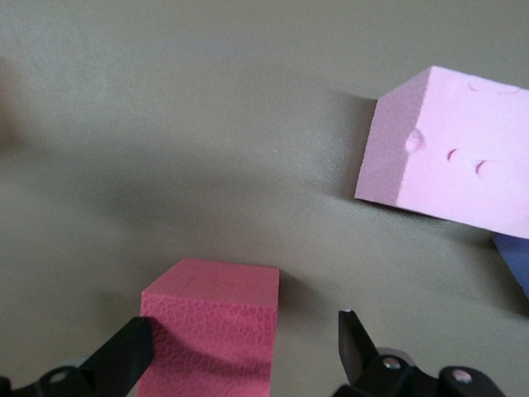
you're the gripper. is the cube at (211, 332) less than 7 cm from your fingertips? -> Yes.
